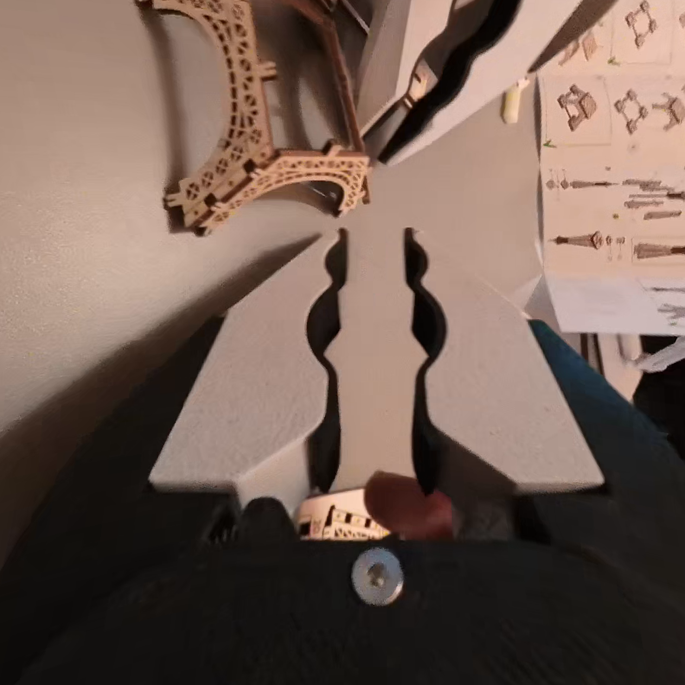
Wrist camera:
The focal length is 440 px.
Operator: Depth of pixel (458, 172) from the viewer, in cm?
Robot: ~22.3 centimetres
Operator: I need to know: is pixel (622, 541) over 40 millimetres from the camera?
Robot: yes
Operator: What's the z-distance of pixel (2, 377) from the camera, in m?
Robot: ~0.095 metres
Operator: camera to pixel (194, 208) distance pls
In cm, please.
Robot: ~11.1 centimetres
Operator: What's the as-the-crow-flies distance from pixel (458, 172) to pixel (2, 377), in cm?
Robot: ~20.8 centimetres
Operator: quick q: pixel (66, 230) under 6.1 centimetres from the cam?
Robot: no
